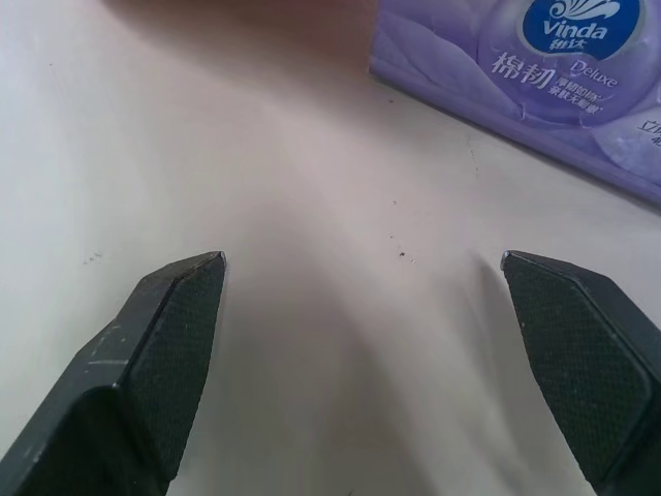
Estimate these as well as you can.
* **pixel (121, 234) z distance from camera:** 11.3 cm
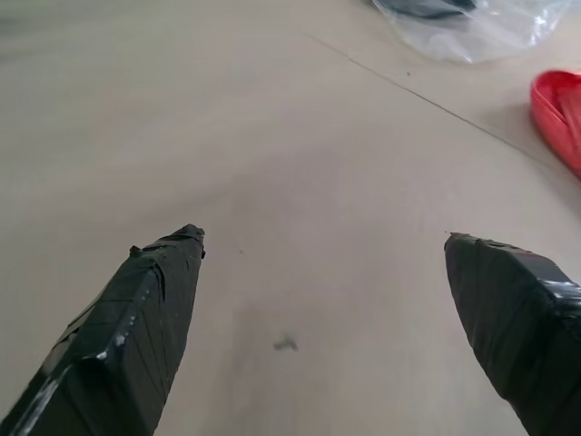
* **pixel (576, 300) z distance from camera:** 6.1 cm
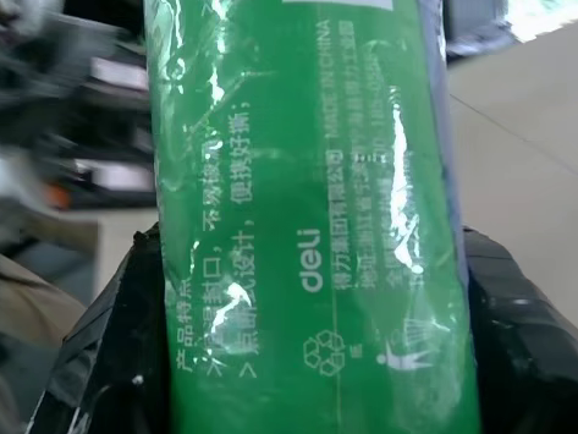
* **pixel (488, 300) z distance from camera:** 6.7 cm
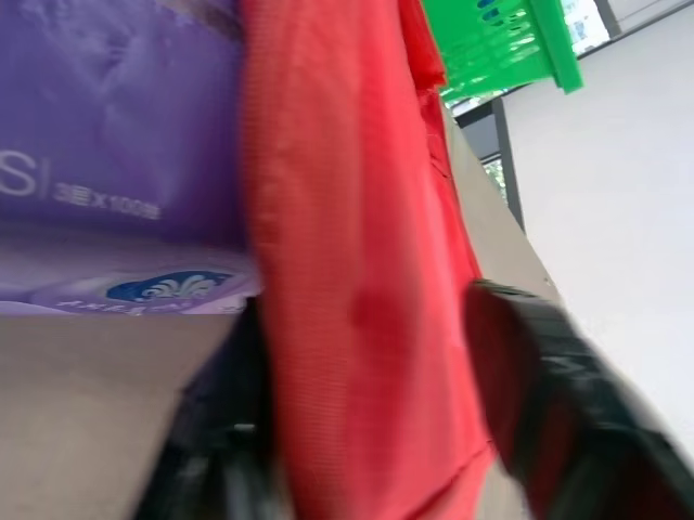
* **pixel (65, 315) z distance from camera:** 10.6 cm
